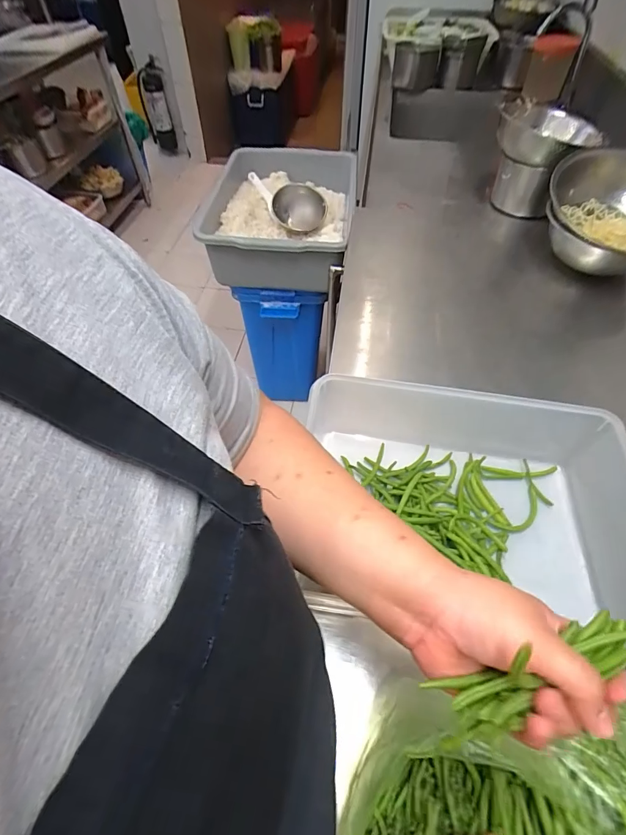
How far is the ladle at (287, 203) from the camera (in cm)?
126.9
